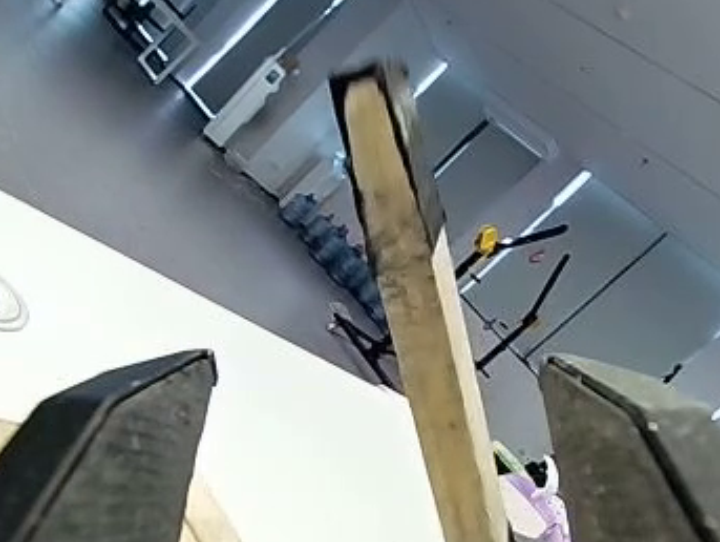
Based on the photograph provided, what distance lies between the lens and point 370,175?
110 millimetres

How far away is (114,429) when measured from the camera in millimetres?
69

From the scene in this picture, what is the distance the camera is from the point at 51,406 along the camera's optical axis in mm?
70

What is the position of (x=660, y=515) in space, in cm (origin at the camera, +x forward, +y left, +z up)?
(5.8, -2.9, -2.4)

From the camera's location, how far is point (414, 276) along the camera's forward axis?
0.363 ft

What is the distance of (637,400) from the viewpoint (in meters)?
0.070

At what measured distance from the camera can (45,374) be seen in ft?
1.090

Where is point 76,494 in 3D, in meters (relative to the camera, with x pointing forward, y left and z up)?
(0.060, 0.027, -0.021)

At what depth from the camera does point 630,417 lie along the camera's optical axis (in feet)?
0.221

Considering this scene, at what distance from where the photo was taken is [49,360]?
344 mm

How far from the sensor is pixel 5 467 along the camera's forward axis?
2.42 inches

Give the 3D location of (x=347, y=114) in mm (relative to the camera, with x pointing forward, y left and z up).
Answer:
(110, 2, 26)
